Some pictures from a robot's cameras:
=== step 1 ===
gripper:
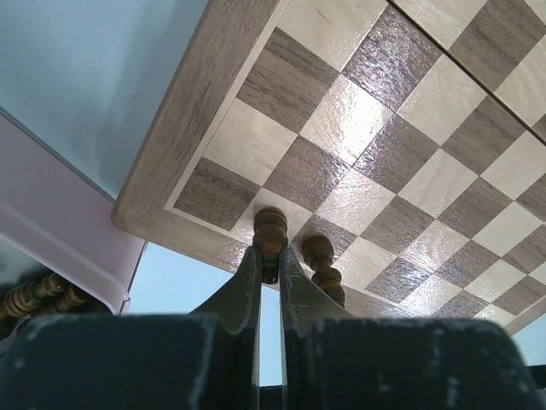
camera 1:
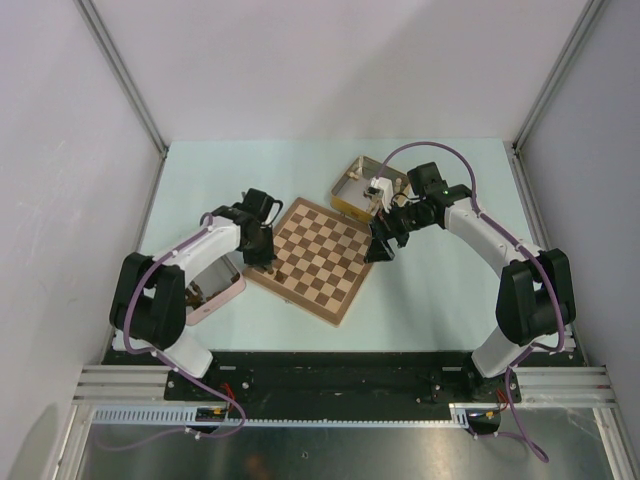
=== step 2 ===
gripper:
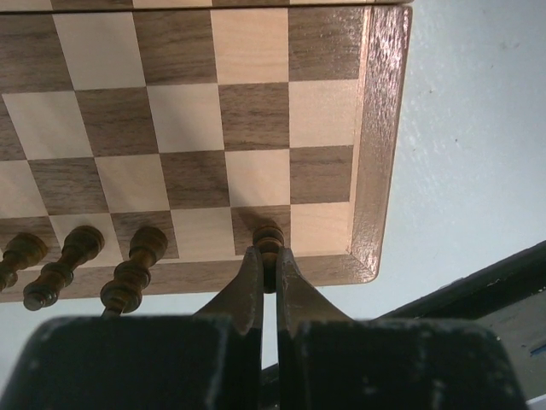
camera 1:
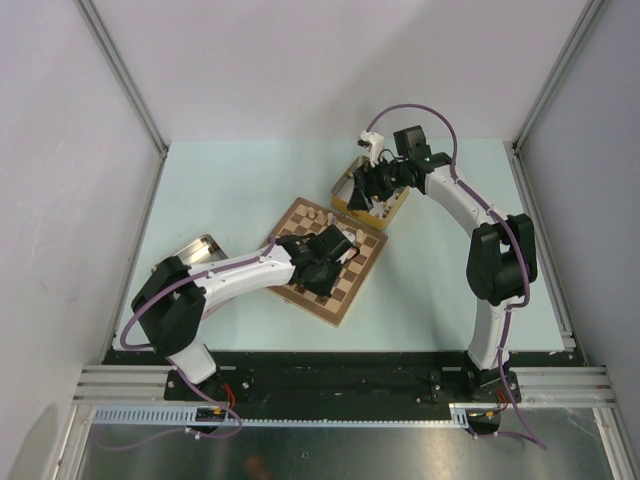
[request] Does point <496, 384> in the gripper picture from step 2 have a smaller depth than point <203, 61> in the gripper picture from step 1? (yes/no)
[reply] yes
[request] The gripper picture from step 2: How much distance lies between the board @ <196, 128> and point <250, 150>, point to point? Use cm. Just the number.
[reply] 2.6
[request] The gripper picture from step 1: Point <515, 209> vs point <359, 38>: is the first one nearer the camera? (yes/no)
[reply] no
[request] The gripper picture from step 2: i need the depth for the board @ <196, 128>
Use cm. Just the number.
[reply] 15.0
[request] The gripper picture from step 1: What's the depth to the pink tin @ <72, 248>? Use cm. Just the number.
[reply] 13.6
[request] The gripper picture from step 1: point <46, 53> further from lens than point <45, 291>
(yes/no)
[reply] no
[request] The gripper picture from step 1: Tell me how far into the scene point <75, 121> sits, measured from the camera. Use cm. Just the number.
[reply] 15.1
